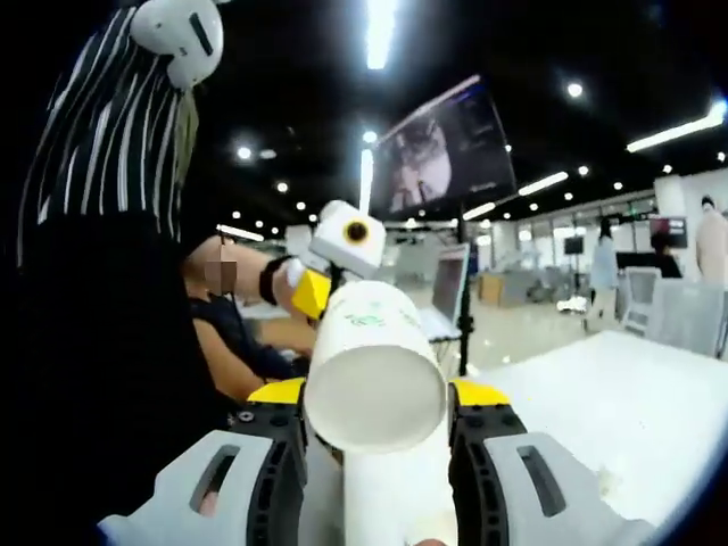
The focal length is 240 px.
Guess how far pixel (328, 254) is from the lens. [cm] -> 25.7 centimetres
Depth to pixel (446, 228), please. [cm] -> 587.9 centimetres
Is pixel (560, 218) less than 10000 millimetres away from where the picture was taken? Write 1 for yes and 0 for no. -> 1
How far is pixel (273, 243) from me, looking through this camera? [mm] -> 5928 millimetres
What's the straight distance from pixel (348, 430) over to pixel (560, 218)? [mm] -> 6102 millimetres
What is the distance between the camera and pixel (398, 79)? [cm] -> 180.0 centimetres
